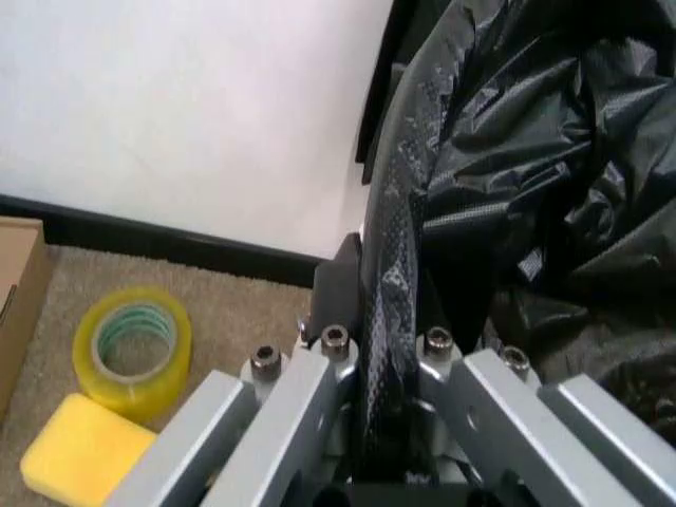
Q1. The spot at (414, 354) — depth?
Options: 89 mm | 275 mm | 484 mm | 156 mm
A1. 89 mm

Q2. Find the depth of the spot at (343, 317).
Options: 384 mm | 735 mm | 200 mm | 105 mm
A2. 105 mm

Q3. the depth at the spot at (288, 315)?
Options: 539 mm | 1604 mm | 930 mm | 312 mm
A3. 539 mm

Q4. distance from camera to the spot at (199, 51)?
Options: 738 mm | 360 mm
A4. 360 mm

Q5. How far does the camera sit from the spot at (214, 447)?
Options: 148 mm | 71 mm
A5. 71 mm

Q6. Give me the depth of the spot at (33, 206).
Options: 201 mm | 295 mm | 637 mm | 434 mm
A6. 434 mm

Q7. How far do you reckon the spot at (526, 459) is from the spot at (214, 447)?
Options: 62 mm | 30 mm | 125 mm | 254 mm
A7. 62 mm

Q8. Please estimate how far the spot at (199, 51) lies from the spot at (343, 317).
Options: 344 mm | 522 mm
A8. 344 mm

